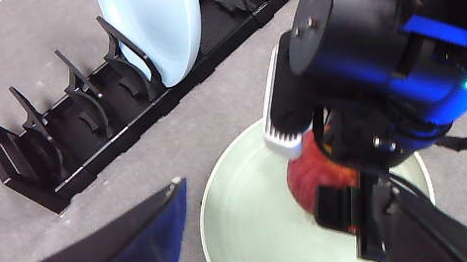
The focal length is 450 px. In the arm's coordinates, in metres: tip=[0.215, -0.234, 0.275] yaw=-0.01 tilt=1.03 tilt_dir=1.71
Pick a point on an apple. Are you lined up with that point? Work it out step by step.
Apple: pixel (310, 170)
Where the gripper would land if it went straight down: below the image
Error right in the image ≈ -0.022 m
Error up in the image ≈ 0.107 m
Image right, in the arm's axes = (cos(yaw), sin(yaw)) = (cos(-0.01), sin(-0.01)) = (1.000, -0.010)
Image up, in the arm's axes = (-sin(yaw), cos(yaw)) = (0.010, 1.000)
Move = error right * image right + error up * image up = -0.022 * (1.000, -0.010) + 0.107 * (0.010, 1.000) = (-0.021, 0.107) m
Goal = tip + move = (0.215, -0.234) + (-0.021, 0.107) = (0.194, -0.127) m
Distance to move = sqrt((-0.021)^2 + 0.107^2) = 0.109 m
Lined up (within 0.02 m)? 0.109 >= 0.02, so no
